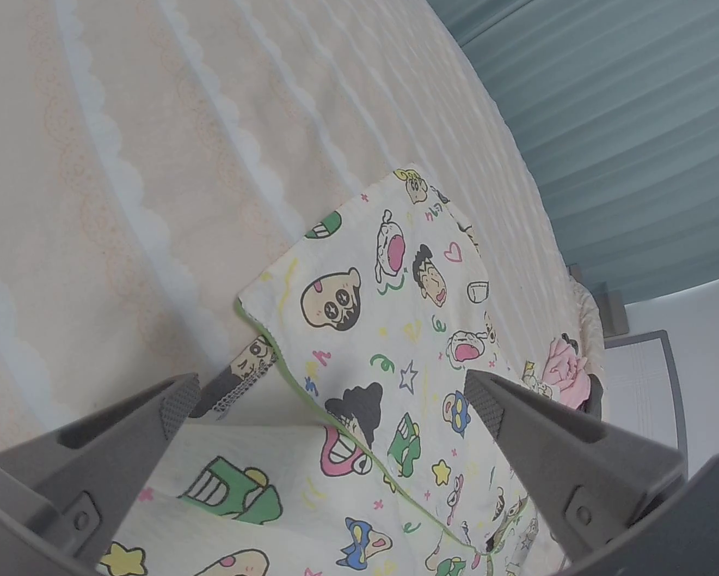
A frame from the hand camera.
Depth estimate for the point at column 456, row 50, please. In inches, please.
29.7 in
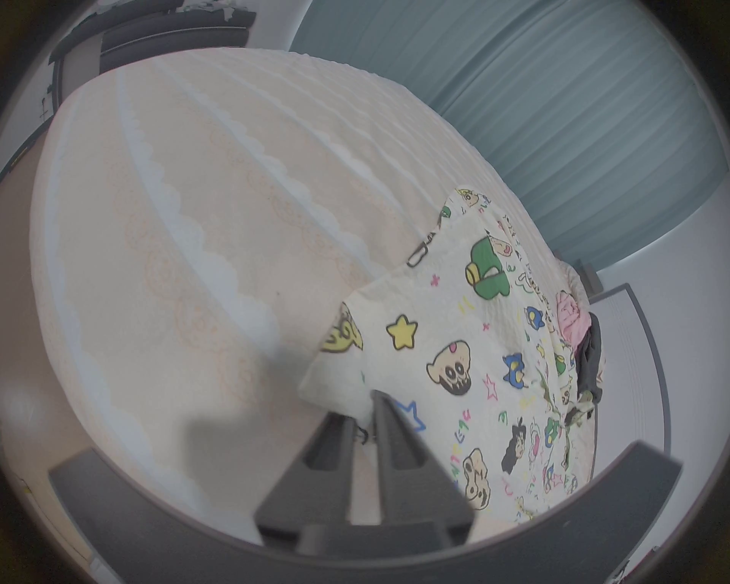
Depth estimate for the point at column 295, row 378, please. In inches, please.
3.1 in
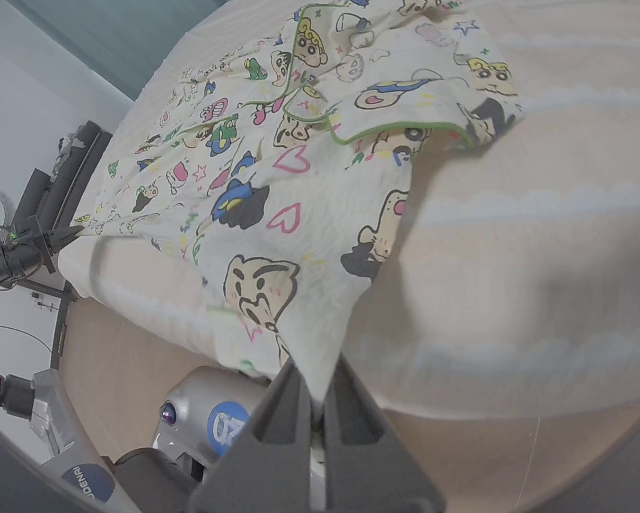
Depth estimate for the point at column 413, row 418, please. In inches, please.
4.8 in
